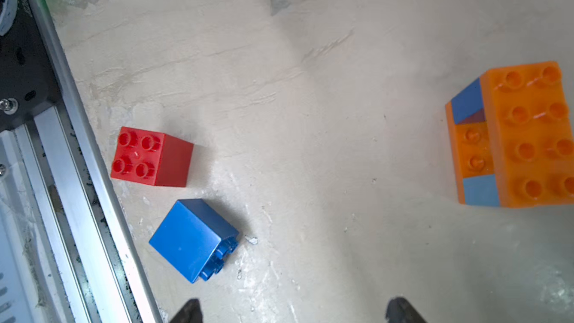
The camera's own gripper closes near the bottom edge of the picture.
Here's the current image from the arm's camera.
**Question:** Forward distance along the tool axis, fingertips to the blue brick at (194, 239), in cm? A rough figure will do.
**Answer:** Only counting the approach direction, the blue brick at (194, 239) is forward of the fingertip plane by 8 cm.

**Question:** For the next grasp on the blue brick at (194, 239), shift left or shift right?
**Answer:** The lateral correction needed for the blue brick at (194, 239) is to the left.

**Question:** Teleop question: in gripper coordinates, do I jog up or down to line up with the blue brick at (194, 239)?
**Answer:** To aim directly at the blue brick at (194, 239), the end effector must shift, in its own frame, down.

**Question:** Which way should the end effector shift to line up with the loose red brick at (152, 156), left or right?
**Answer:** From the hand's current position, the loose red brick at (152, 156) is to the left.

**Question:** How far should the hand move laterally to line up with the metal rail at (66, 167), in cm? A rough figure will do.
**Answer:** Laterally, the metal rail at (66, 167) lies away from the gripper tips by 19 cm left.

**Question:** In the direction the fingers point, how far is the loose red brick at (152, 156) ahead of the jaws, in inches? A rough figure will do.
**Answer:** Moving straight along its axis, the tool tip reaches the level of the loose red brick at (152, 156) after 4 in.

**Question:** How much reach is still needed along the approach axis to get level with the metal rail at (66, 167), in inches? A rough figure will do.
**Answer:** The axial distance from the jaws to the metal rail at (66, 167) is 6 in.

